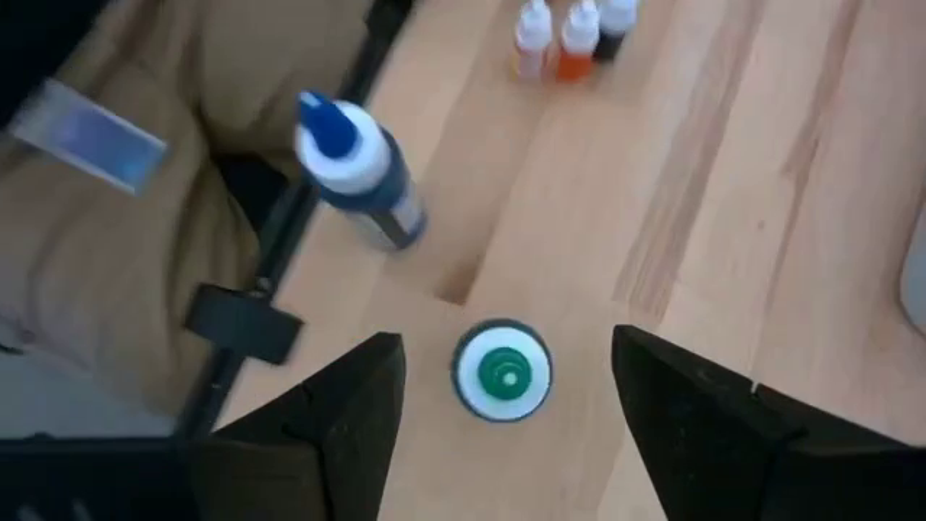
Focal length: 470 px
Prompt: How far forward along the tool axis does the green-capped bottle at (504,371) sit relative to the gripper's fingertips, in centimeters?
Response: 1.9 centimeters

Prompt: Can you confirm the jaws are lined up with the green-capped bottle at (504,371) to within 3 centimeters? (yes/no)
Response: yes

